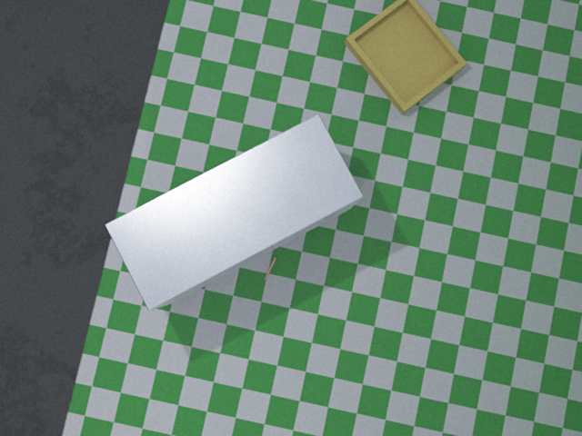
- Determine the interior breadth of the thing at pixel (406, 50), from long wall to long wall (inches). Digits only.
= 4
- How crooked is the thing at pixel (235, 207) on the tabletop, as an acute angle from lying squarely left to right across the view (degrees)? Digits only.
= 28
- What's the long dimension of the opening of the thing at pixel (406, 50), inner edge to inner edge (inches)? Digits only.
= 4
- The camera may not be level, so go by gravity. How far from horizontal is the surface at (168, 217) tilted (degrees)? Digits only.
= 0
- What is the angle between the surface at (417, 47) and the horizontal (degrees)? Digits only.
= 0
